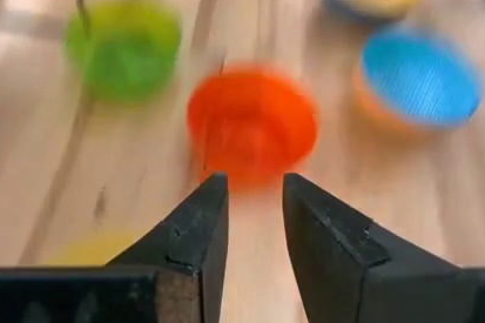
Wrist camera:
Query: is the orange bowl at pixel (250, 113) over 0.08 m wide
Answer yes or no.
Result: yes
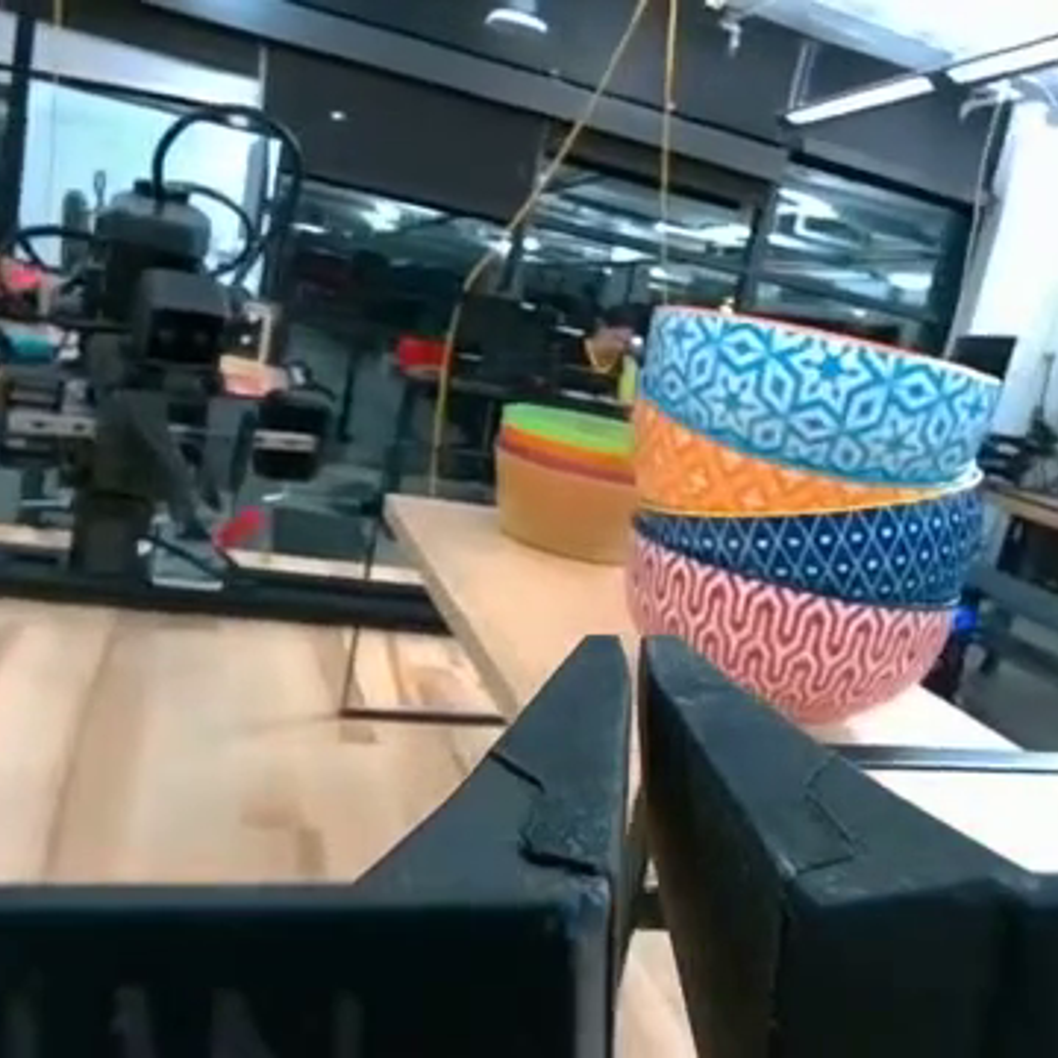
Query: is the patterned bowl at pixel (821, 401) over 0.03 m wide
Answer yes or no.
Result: yes
